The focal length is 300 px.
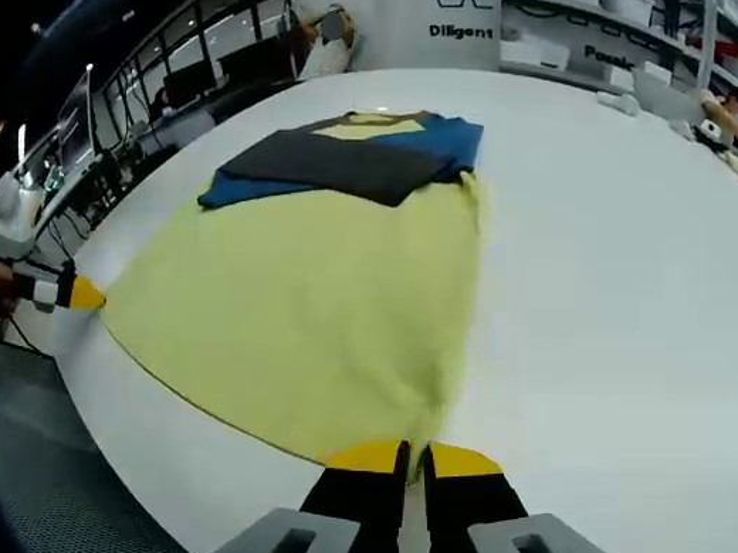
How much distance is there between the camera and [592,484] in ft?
0.261

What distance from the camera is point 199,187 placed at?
365 mm

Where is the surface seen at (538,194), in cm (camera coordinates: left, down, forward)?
(-14.6, -7.6, 22.7)

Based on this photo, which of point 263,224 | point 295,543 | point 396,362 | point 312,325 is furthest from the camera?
point 263,224

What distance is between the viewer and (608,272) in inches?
6.17

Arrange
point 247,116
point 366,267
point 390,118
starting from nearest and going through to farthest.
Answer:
1. point 366,267
2. point 390,118
3. point 247,116

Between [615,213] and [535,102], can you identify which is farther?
[535,102]

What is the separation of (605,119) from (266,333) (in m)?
0.692

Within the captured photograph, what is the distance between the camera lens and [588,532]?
6.4cm

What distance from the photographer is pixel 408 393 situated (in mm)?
131

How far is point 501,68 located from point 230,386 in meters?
2.142

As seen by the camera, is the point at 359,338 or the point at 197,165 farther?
the point at 197,165

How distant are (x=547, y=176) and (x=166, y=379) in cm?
36.3

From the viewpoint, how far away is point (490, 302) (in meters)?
0.158

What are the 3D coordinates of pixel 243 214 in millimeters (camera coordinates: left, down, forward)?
(124, -62, 273)

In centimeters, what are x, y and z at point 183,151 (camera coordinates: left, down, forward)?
(48.0, -32.6, 61.1)

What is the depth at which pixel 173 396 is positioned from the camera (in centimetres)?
15.1

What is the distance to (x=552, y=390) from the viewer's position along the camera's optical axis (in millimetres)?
116

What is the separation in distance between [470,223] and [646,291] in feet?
0.461

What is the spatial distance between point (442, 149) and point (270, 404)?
280 millimetres

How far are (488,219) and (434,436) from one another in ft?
0.530

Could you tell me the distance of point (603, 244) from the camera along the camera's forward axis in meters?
0.175

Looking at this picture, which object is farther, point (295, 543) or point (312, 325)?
point (312, 325)
